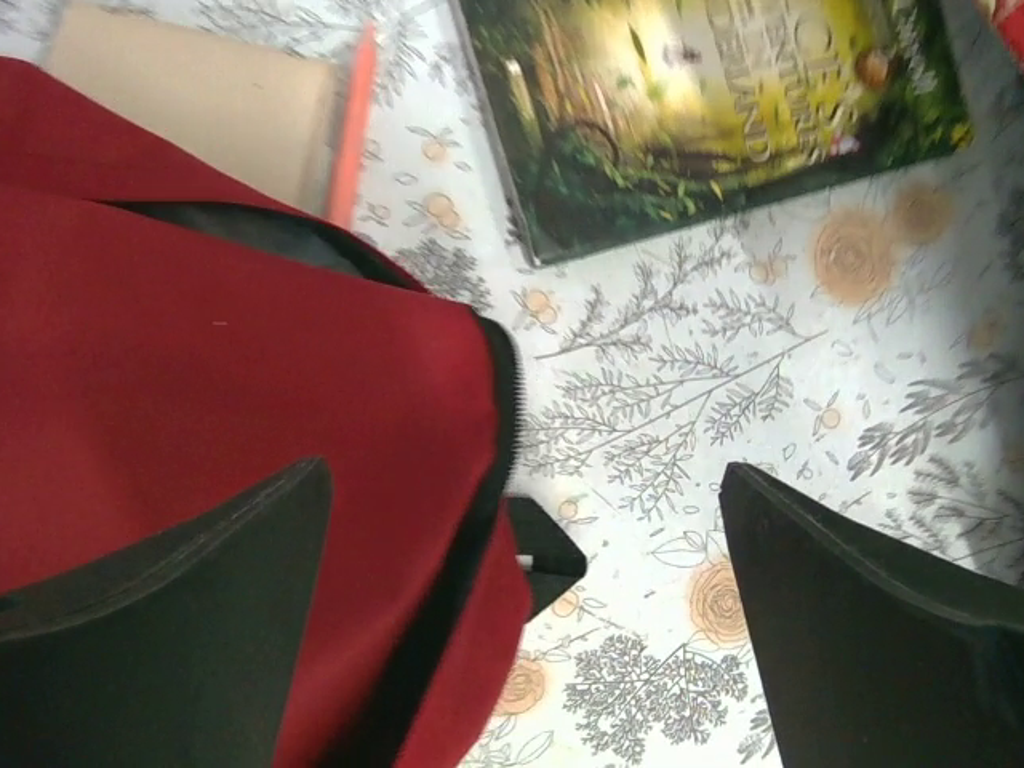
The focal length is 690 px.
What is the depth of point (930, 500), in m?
0.33
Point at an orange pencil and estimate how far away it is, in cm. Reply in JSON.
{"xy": [351, 120], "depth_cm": 28.7}
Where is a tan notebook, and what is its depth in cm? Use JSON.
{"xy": [202, 96], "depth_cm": 27.0}
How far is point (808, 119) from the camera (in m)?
0.31
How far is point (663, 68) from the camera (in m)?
0.30
